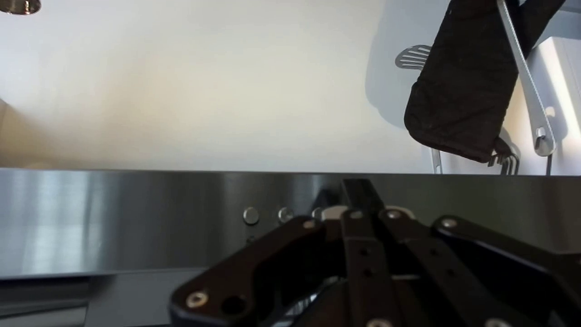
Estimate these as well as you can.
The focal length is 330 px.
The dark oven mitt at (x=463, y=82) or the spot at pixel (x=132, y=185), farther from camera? the dark oven mitt at (x=463, y=82)
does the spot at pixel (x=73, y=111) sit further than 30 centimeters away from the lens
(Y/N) Y
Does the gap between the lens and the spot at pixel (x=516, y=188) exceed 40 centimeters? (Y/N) N
